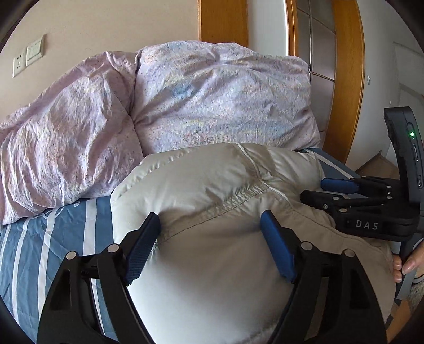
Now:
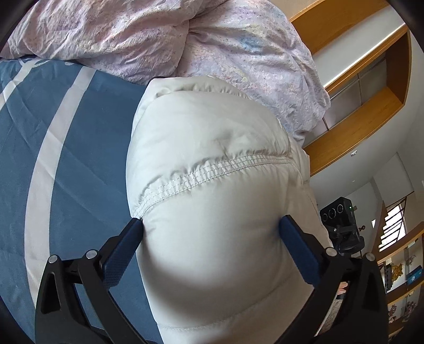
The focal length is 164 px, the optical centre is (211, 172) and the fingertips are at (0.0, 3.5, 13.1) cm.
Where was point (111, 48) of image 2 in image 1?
[91, 182]
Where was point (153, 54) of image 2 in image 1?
[119, 166]
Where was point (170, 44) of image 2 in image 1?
[124, 149]
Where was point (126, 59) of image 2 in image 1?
[107, 181]
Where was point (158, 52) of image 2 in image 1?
[122, 161]
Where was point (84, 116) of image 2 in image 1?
[102, 238]
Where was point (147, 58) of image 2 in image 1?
[118, 171]
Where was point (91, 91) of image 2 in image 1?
[100, 217]
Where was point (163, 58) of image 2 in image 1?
[129, 163]
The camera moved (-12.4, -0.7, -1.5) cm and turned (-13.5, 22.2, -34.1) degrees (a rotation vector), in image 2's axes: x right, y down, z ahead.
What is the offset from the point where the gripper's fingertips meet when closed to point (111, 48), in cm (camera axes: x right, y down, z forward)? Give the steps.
Match in image 1: (91, 182)
Lens distortion: too large to triangulate
Depth by eye ≈ 15.5 cm
Right of the camera ≈ -14.8 cm
Down from the camera ≈ -18.3 cm
Offset = (right, down, depth) − fingertips = (-14.8, -18.3, 15.5) − (0.0, 3.5, 13.1) = (-14.8, -21.8, 2.4) cm
Would closing now pinch that exact spot? no
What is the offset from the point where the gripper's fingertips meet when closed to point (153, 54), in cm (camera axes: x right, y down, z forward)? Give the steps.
Match in image 1: (119, 166)
Lens distortion: significant, but it mostly cancels in the depth
Without the rotation = (119, 166) rotated by (13.5, -22.2, 34.1) degrees = (40, 15)
Shift in x = 40 − 153 = -113 px
Pixels from centre = 40 − 211 = -171 px
Depth = (focal length × move right − pixels from centre × move ahead) ÷ shift = (164 × (-12.4) − (-171) × (-1.5)) ÷ (-113) = (-2033.6 − 256.5) ÷ (-113) = -2290.1 ÷ (-113) = 20.3 cm
Right of the camera ≈ -9.5 cm
Down from the camera ≈ -19.1 cm
Offset = (right, down, depth) − fingertips = (-9.5, -19.1, 20.3) − (0.0, 3.5, 13.1) = (-9.5, -22.6, 7.2) cm
Would closing now pinch that exact spot? no
